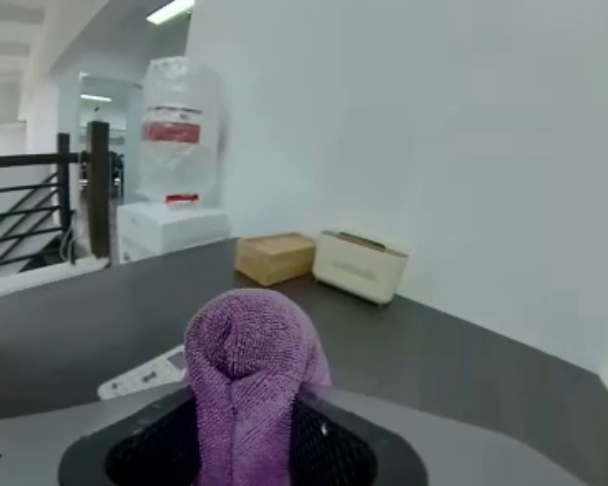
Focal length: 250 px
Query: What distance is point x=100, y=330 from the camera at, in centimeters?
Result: 28.1 centimeters.
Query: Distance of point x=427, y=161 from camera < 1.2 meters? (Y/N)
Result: Y
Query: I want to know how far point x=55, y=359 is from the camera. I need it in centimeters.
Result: About 20.2 centimeters.
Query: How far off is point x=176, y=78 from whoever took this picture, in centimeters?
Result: 58.7 centimeters.
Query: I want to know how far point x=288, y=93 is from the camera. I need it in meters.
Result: Its depth is about 0.689 meters.
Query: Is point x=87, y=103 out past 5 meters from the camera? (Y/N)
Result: N
